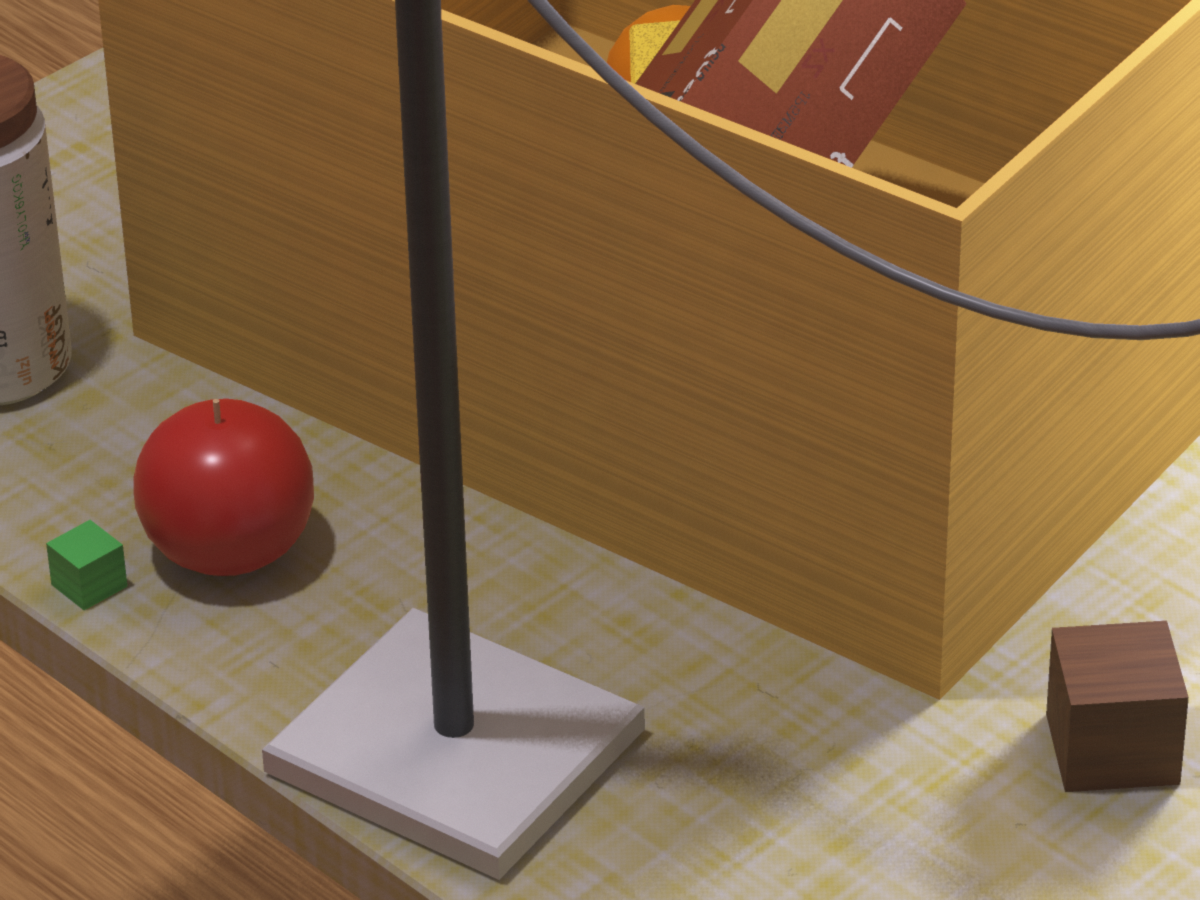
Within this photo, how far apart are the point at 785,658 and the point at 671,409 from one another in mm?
105

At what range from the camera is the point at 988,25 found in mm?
1794

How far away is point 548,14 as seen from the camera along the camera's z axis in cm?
132.7

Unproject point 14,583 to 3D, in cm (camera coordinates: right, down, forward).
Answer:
(-22.9, 5.2, 164.5)

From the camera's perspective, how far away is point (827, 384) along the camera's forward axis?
1530 mm

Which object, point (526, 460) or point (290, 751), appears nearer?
point (290, 751)

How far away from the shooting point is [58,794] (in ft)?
7.98

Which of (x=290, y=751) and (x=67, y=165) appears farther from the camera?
(x=67, y=165)

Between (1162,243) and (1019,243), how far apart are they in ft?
0.41

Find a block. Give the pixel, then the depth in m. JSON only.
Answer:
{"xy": [1116, 706], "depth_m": 1.518}

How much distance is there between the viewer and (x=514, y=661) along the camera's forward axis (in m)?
1.58

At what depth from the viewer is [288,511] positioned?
161.8cm

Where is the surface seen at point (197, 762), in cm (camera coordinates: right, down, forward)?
(-15.2, 11.8, 158.8)

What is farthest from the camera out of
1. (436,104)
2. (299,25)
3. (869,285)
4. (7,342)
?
(7,342)

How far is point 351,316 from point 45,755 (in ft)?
2.78

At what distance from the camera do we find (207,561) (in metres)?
1.62

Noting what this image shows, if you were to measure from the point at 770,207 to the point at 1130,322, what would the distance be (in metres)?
0.32

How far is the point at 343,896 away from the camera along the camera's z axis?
7.751ft
